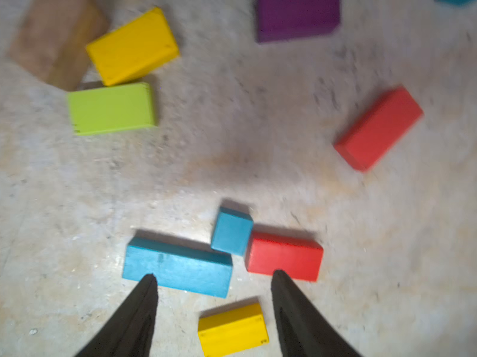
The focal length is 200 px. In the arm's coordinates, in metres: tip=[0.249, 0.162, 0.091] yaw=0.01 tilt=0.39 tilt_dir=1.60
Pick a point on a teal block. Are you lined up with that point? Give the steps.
Teal block: pixel (233, 227)
Where the gripper would land: (214, 236)
Error right in the picture ≈ 0.015 m
Error up in the picture ≈ 0.007 m
Picture right, in the arm's axes = (cos(yaw), sin(yaw)) = (cos(0.01), sin(0.01)) = (1.000, 0.010)
Picture up, in the arm's axes = (-sin(yaw), cos(yaw)) = (-0.010, 1.000)
Move = error right · picture right + error up · picture up = 0.015 · (1.000, 0.010) + 0.007 · (-0.010, 1.000) = (0.015, 0.007) m
New position = tip + move = (0.249, 0.162) + (0.015, 0.007) = (0.264, 0.169) m
Length of the move = √(0.015² + 0.007²) = 0.017 m
Lined up (within 0.02 m)? 0.017 < 0.02, so yes
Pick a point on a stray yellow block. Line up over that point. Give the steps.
Stray yellow block: pixel (231, 331)
Where the gripper would land: (214, 236)
Error right in the picture ≈ 0.015 m
Error up in the picture ≈ -0.082 m
Picture right, in the arm's axes = (cos(yaw), sin(yaw)) = (cos(0.01), sin(0.01)) = (1.000, 0.010)
Picture up, in the arm's axes = (-sin(yaw), cos(yaw)) = (-0.010, 1.000)
Move = error right · picture right + error up · picture up = 0.015 · (1.000, 0.010) + (-0.082) · (-0.010, 1.000) = (0.016, -0.082) m
New position = tip + move = (0.249, 0.162) + (0.016, -0.082) = (0.265, 0.080) m
Length of the move = √(0.016² + (-0.082)²) = 0.084 m
Lined up before moving (within 0.02 m)? 0.084 ≥ 0.02, so no
